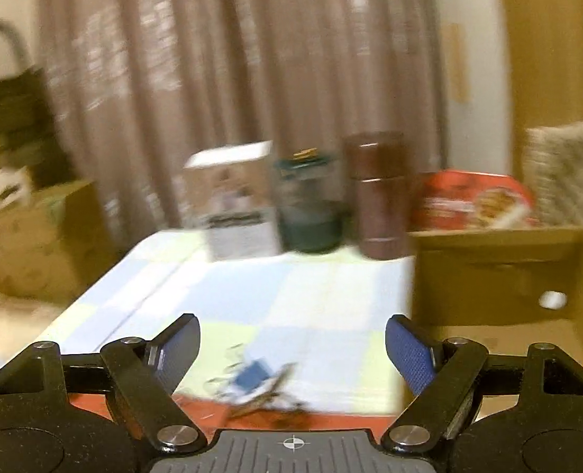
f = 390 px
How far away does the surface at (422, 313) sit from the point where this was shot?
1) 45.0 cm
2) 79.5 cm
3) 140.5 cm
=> 1
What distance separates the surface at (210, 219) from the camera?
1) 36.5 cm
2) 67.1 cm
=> 2
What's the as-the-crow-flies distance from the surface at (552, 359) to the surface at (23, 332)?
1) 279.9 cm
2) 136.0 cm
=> 2
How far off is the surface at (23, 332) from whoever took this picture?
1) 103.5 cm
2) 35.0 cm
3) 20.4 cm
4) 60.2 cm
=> 1
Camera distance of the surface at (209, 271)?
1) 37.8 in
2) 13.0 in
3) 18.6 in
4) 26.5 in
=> 4
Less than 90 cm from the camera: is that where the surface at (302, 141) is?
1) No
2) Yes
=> 1
